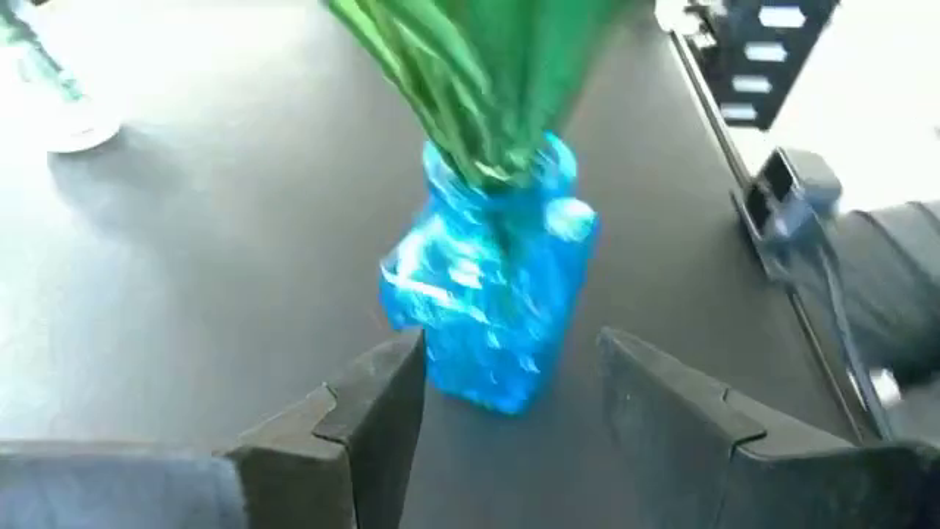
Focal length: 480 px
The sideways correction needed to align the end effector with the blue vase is 0.6 centimeters to the left.
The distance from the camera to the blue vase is 16.6 centimeters.
